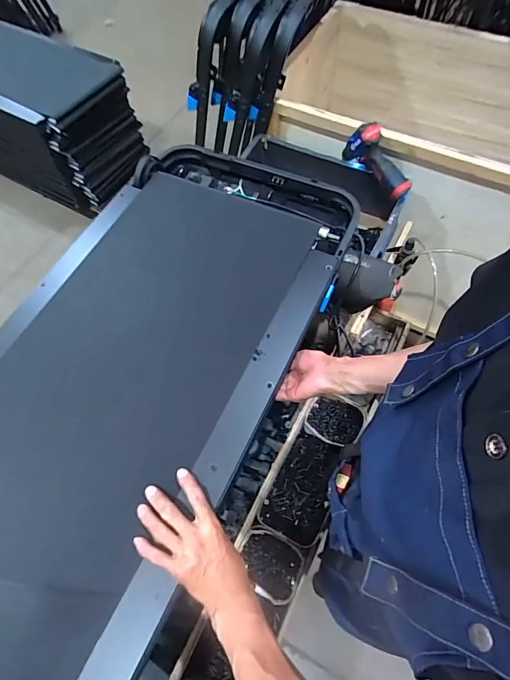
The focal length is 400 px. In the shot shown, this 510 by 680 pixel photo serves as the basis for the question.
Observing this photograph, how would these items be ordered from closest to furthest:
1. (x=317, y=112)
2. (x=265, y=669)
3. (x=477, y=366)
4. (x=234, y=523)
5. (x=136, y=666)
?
(x=477, y=366)
(x=265, y=669)
(x=136, y=666)
(x=234, y=523)
(x=317, y=112)

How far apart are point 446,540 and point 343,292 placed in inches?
23.63

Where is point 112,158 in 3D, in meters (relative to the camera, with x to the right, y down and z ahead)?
(-0.678, -0.868, 1.915)

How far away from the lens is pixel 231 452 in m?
0.597

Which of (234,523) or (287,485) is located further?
(287,485)

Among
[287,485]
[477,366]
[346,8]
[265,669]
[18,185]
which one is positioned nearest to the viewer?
[477,366]

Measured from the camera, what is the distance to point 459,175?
1.098m

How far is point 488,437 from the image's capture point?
0.845 feet

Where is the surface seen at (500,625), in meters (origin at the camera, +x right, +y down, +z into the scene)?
(0.143, 0.167, 0.234)

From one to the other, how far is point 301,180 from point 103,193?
1.408 metres

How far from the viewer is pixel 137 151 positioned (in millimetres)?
2027

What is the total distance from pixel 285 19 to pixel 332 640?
175.6 cm

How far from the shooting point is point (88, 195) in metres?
1.923

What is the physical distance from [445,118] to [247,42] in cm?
97.4

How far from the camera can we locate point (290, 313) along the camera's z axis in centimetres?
71.7

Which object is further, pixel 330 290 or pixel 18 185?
pixel 18 185

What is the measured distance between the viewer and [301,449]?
88.5 centimetres

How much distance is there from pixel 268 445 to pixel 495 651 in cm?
67.5

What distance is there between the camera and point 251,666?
1.357ft

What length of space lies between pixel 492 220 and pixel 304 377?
33.12 inches

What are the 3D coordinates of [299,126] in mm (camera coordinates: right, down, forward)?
(136, -646, 1214)

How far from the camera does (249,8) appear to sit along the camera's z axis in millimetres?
1018

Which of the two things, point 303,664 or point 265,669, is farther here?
point 303,664
